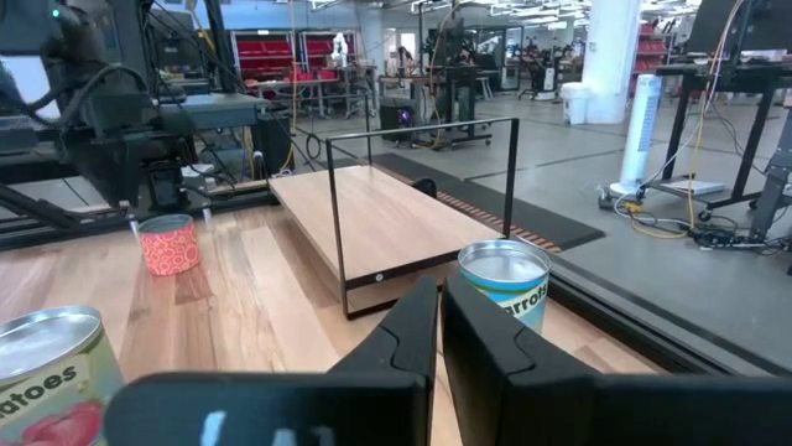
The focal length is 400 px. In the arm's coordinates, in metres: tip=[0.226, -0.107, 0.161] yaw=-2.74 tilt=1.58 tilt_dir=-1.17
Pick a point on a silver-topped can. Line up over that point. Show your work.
Silver-topped can: pixel (62, 379)
Going straight down, the gripper lands: below the image
Gap right in the image ≈ -0.201 m
Gap up in the image ≈ 0.079 m
Image right, in the arm's axes = (cos(yaw), sin(yaw)) = (cos(-2.74), sin(-2.74)) = (-0.920, -0.391)
Image up, in the arm's axes = (-sin(yaw), cos(yaw)) = (0.391, -0.920)
Move = gap right × image right + gap up × image up = -0.201 × (-0.920, -0.391) + 0.079 × (0.391, -0.920) = (0.216, 0.006) m
New position = tip + move = (0.226, -0.107) + (0.216, 0.006) = (0.442, -0.101) m
Length of the move = √(0.216² + 0.006²) = 0.216 m
Already lined up (within 0.02 m)? 0.216 ≥ 0.02, so no
